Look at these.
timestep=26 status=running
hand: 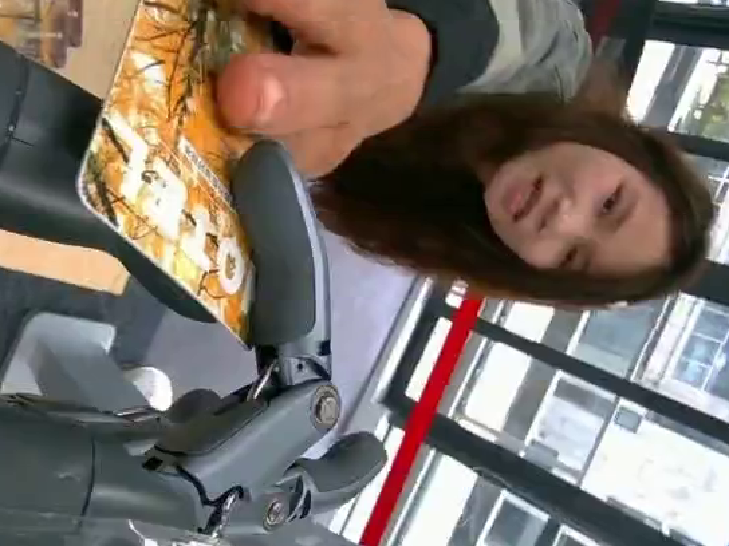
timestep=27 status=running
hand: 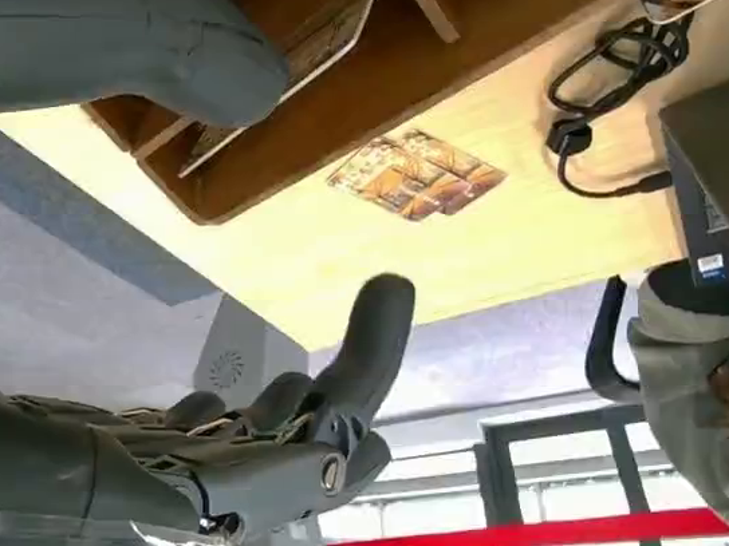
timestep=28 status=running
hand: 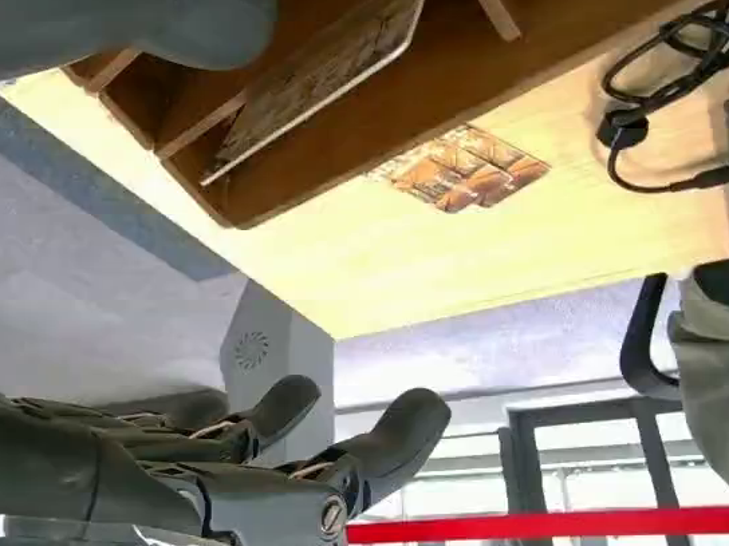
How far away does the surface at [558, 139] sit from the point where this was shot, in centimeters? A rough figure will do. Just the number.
36
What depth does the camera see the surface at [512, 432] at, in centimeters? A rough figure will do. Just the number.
365
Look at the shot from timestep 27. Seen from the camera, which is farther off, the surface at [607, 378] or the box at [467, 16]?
surface at [607, 378]
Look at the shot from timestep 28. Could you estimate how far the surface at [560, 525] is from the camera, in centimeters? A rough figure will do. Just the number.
134
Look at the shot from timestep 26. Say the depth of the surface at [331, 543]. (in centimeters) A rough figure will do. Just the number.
110
